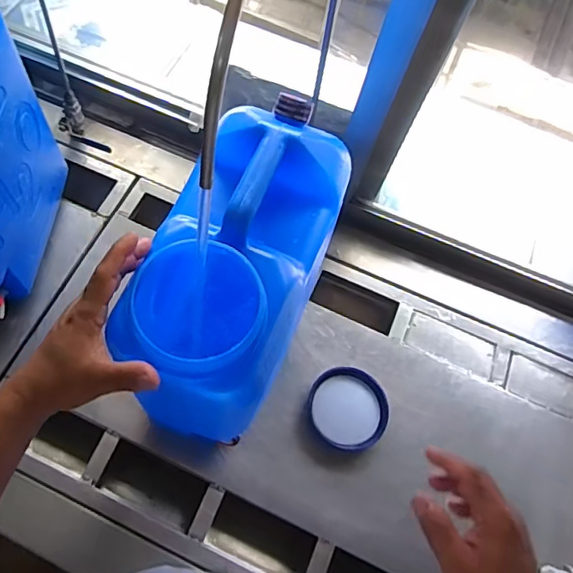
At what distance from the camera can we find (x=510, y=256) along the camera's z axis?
96.5 centimetres

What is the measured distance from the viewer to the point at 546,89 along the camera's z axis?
1591 mm

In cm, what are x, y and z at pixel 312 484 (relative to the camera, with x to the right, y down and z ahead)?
(3.3, 28.6, 78.2)

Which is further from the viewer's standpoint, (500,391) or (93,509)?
(500,391)

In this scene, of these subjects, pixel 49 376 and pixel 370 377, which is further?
pixel 370 377

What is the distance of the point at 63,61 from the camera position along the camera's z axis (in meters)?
0.819

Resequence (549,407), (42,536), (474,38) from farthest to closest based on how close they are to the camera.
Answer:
(474,38) → (549,407) → (42,536)

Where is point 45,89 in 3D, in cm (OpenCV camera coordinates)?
(-48.4, -39.4, 98.7)

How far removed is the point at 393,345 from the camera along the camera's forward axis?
87.1 cm

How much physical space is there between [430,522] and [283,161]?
0.342 metres

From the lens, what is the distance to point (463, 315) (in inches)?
35.82

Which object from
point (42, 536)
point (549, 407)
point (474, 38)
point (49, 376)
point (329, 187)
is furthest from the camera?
point (474, 38)

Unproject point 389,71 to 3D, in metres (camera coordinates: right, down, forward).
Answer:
(0.126, -0.272, 0.653)

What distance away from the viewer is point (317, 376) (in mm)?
834

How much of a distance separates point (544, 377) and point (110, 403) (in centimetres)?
68.1

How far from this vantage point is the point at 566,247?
0.981 m

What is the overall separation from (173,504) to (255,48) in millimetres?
901

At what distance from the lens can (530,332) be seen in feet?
3.024

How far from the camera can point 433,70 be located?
0.664 metres

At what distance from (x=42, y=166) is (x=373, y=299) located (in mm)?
576

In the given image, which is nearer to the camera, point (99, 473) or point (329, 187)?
point (329, 187)

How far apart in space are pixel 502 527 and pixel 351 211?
610 millimetres

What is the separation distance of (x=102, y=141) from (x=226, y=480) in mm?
635
